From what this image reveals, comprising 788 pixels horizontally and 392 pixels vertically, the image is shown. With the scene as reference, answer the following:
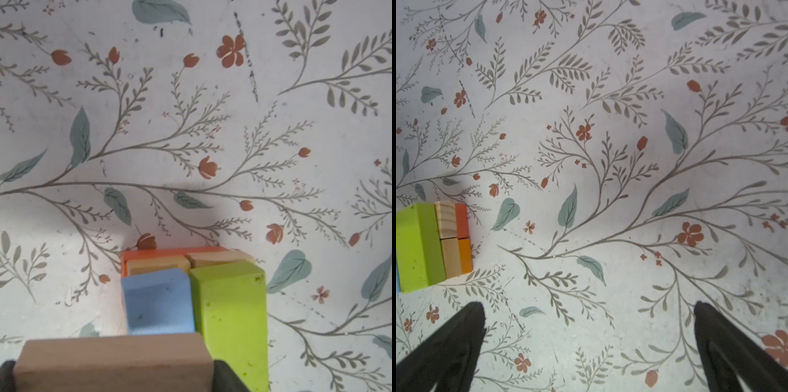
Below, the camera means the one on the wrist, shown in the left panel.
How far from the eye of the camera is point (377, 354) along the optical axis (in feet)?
0.729

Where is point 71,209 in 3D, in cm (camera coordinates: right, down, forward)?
(-6.8, 0.7, 14.7)

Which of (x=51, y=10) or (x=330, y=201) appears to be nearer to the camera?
(x=51, y=10)

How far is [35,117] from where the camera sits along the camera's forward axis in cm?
13.7

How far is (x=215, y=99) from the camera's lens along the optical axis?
17.2cm

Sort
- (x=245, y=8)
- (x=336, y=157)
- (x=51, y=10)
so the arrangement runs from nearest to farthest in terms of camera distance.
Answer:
1. (x=51, y=10)
2. (x=245, y=8)
3. (x=336, y=157)

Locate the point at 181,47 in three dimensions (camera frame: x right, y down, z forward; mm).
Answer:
(-10, -75, 163)

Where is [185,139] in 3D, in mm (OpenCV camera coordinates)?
(-8, -30, 167)

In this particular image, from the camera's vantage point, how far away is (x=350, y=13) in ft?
0.645

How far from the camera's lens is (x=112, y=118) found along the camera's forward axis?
0.152 meters

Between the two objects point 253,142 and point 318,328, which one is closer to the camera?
point 253,142

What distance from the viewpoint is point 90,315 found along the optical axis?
154 mm

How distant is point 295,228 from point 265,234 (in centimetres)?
1.9

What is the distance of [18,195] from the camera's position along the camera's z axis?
136mm

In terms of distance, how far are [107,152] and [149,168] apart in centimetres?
2.5

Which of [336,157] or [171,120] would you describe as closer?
[171,120]

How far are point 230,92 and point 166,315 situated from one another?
0.389ft

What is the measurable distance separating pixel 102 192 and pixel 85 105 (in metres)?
0.044

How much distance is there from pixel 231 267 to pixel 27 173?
112mm

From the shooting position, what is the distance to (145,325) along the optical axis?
0.393ft

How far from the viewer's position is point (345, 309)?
212mm

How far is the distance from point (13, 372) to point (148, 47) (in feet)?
0.498

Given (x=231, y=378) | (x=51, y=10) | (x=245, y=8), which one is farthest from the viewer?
(x=245, y=8)
